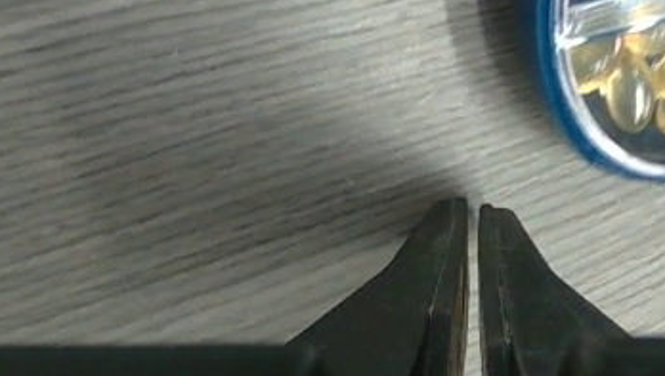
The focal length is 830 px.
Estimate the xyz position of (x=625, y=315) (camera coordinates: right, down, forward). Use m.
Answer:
(0.065, 0.029, 0.179)

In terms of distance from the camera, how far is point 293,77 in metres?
0.13

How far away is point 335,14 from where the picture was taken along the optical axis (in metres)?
0.13

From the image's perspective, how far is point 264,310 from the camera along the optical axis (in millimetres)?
145

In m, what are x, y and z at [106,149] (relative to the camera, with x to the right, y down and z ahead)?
(-0.032, -0.006, 0.125)

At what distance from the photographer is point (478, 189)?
0.15m

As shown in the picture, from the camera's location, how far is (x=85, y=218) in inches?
5.05

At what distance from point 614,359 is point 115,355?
0.02m

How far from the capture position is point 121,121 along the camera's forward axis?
125 millimetres

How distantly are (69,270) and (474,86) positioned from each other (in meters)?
0.07

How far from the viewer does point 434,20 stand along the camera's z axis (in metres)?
0.14

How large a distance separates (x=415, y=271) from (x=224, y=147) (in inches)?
1.57

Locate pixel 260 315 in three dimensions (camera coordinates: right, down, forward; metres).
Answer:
(-0.011, 0.021, 0.144)

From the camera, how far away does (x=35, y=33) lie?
11.6 cm

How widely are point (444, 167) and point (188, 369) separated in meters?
0.12

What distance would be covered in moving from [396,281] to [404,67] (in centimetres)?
4.6

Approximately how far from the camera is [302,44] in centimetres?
13.0
